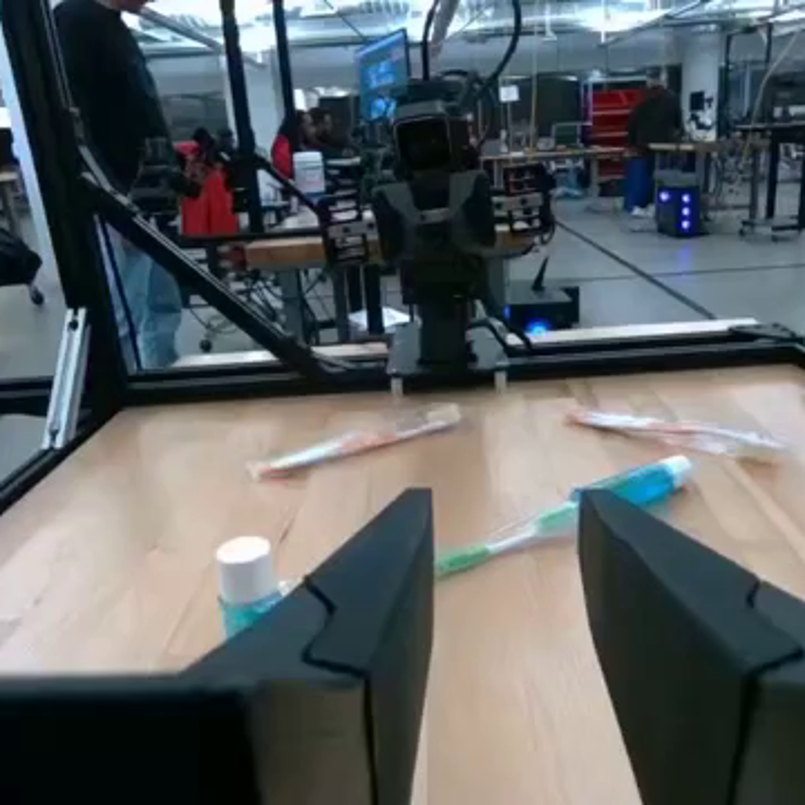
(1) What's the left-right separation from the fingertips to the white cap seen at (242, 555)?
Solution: I need to move sideways to line up with the white cap seen at (242, 555), and the move is 9.5 centimeters left.
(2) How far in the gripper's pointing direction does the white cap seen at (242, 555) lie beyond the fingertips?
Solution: Along the tool axis, the white cap seen at (242, 555) sits beyond the tool tip by 16.1 centimeters.
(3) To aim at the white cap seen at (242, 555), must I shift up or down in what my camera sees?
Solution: In the wrist camera frame, the gripper points at the white cap seen at (242, 555) by going down.
